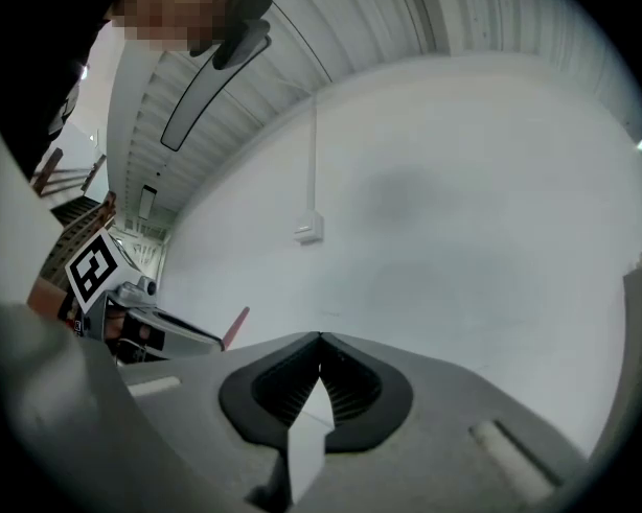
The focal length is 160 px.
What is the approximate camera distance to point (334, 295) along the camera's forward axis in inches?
16.24

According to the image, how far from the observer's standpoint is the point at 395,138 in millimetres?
427

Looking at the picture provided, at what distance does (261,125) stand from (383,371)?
5.714 ft

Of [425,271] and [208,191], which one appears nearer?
[425,271]

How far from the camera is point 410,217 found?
0.355 meters

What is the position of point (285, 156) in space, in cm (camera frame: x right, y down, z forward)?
(-18.2, -51.9, 72.6)

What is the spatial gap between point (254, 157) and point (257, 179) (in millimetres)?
308

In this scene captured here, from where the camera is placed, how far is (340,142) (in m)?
0.551

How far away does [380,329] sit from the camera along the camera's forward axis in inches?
13.02

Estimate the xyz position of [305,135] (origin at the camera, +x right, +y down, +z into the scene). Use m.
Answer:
(-0.080, -0.629, 0.698)

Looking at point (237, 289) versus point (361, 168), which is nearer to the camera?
point (361, 168)

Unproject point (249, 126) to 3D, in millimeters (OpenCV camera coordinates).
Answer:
(-667, -1196, 1141)

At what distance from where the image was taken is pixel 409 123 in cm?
41.2

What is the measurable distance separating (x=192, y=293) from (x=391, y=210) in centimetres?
131.4

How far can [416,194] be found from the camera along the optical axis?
1.172 feet

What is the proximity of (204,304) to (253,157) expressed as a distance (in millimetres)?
1030

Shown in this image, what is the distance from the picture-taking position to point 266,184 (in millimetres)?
746

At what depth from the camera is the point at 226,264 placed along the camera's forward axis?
2.472 feet

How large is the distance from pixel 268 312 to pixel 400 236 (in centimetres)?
47.9

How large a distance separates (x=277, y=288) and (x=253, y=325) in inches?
7.28

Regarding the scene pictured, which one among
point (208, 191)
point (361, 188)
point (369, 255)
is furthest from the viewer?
point (208, 191)

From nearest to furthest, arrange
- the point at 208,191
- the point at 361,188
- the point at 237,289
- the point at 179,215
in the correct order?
1. the point at 361,188
2. the point at 237,289
3. the point at 208,191
4. the point at 179,215

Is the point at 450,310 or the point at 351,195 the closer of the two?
the point at 450,310
